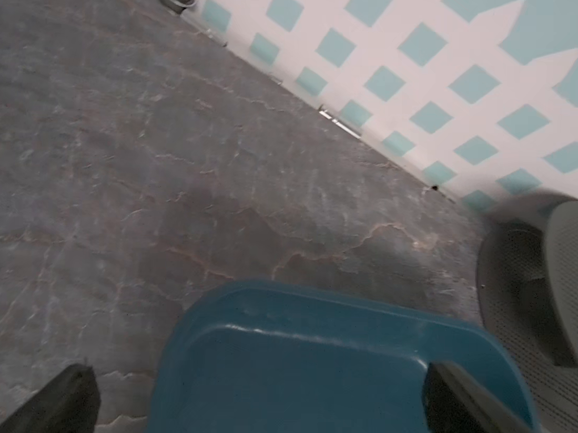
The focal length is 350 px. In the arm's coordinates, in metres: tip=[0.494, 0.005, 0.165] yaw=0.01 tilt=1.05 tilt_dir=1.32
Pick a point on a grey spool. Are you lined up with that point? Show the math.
Grey spool: at (576, 262)
Going straight down, the gripper lands at: (158, 395)
Gap right in the picture ≈ 0.334 m
Gap up in the picture ≈ 0.094 m
Picture right, in the arm's axes = (cos(yaw), sin(yaw)) = (cos(0.01), sin(0.01)) = (1.000, 0.010)
Picture up, in the arm's axes = (-sin(yaw), cos(yaw)) = (-0.010, 1.000)
Move = gap right × picture right + gap up × picture up = 0.334 × (1.000, 0.010) + 0.094 × (-0.010, 1.000) = (0.333, 0.097) m
Target = tip + move = (0.494, 0.005) + (0.333, 0.097) = (0.827, 0.102) m
Distance to move = √(0.333² + 0.097²) = 0.347 m
Lined up (within 0.02 m)? 0.347 ≥ 0.02, so no
